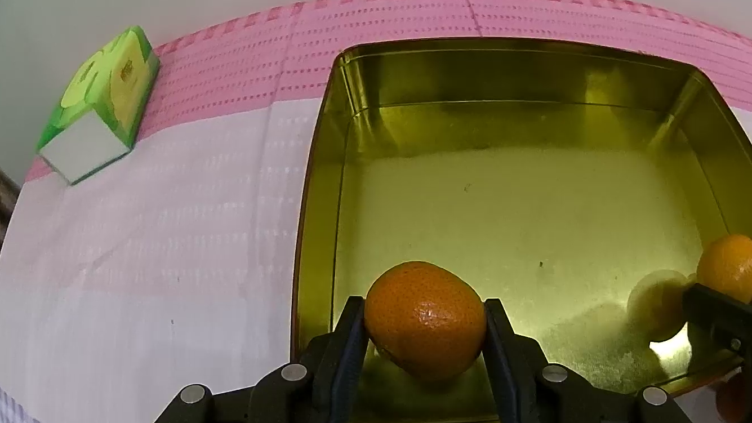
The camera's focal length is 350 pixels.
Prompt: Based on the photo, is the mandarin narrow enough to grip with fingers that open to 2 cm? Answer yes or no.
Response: No.

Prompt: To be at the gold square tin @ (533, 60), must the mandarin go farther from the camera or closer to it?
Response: farther

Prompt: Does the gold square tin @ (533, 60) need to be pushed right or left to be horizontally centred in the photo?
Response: left

